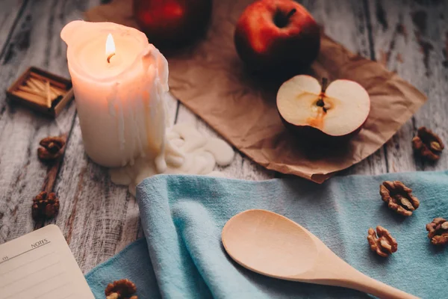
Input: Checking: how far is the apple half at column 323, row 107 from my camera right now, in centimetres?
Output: About 57.7 centimetres.
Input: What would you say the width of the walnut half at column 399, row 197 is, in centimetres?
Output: My estimate is 2.0 centimetres.
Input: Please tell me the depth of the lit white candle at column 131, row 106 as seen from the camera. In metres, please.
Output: It's 0.525 metres away.
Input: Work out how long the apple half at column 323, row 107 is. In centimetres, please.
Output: It measures roughly 7.1 centimetres.
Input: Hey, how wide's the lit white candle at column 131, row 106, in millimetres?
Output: It's about 74 millimetres across.
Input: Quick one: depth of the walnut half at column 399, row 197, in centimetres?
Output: I'd say 55.1 centimetres.
